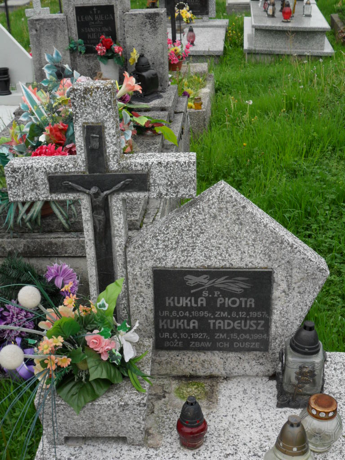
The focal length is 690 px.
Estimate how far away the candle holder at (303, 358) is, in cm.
221.6
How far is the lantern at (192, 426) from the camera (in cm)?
206.0
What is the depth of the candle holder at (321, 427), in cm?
204.2
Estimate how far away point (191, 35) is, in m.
7.362
